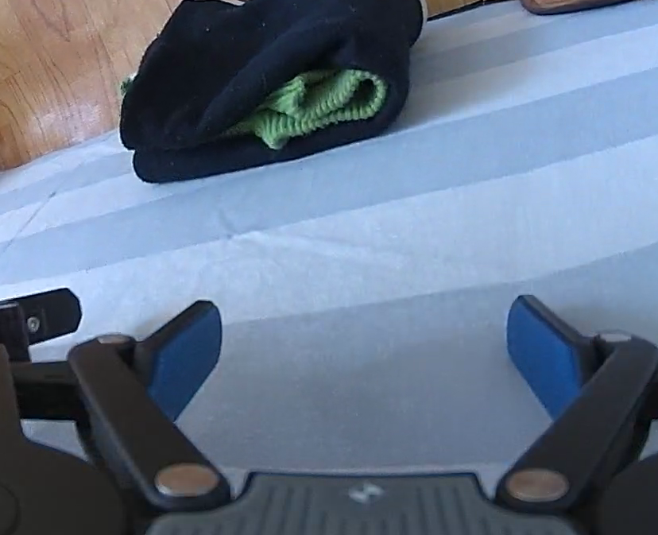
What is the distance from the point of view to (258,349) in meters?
0.196

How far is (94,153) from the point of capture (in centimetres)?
50.9

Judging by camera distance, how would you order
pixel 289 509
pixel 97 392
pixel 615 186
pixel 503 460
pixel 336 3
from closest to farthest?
pixel 289 509 < pixel 97 392 < pixel 503 460 < pixel 615 186 < pixel 336 3

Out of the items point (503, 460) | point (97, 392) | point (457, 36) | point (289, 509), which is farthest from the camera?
point (457, 36)

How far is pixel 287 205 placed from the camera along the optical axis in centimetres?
27.1

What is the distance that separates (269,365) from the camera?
0.188 meters

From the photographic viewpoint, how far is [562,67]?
0.900ft

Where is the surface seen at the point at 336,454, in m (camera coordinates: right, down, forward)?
(0.002, 0.049, 0.150)

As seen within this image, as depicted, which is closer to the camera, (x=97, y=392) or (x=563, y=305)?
(x=97, y=392)

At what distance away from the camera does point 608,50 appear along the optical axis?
26.7 centimetres

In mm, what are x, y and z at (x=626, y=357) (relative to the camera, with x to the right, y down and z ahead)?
(47, 16, 85)

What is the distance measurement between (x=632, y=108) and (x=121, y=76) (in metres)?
0.497

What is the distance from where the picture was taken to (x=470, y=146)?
246mm

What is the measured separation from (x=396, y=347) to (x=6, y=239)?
0.356 m

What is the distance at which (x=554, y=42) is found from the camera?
0.993 feet

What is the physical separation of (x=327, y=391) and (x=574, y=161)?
124 mm

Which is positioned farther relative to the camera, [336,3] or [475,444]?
[336,3]

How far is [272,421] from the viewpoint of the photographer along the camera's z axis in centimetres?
16.7

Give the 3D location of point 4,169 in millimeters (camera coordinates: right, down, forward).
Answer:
(-408, -107, 653)

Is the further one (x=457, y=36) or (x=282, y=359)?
(x=457, y=36)

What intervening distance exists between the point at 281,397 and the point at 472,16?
13.75 inches

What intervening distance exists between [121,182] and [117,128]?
0.206 metres

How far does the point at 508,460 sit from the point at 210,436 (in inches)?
3.48
